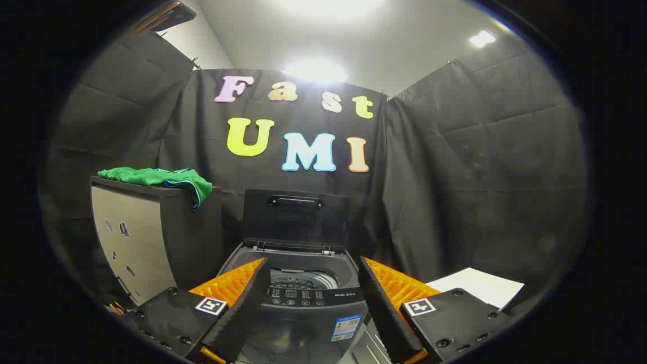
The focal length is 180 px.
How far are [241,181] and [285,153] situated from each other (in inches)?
13.77

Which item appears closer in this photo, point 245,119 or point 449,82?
point 449,82

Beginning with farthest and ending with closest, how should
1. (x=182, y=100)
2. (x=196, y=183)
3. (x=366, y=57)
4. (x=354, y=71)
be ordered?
(x=354, y=71) → (x=366, y=57) → (x=182, y=100) → (x=196, y=183)

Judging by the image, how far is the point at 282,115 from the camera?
1222mm

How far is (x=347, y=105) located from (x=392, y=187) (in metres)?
0.813

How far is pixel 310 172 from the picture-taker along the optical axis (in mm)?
1183

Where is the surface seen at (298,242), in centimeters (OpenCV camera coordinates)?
(-8.1, 22.9, 57.8)

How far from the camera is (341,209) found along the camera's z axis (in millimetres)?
601

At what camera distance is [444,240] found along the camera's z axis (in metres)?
0.770

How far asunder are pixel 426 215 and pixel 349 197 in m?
0.605

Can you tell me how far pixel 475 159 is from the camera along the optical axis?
67.0cm

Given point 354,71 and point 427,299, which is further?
point 354,71

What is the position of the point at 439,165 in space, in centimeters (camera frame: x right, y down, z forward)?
(66.0, -11.2, 90.2)

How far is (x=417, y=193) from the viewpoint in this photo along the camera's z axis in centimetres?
100.8

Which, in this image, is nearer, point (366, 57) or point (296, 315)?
point (296, 315)

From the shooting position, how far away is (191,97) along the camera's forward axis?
983mm

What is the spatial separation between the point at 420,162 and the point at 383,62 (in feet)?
7.027

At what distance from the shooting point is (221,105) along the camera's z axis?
1083mm

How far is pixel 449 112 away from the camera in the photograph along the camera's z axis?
0.824 meters

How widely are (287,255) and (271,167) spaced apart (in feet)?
2.430

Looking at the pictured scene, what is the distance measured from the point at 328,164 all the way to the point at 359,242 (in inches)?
25.97

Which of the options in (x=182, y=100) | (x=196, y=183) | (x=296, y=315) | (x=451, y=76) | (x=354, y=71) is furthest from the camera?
(x=354, y=71)

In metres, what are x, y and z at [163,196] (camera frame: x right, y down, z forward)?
(-0.275, 0.024, 0.228)
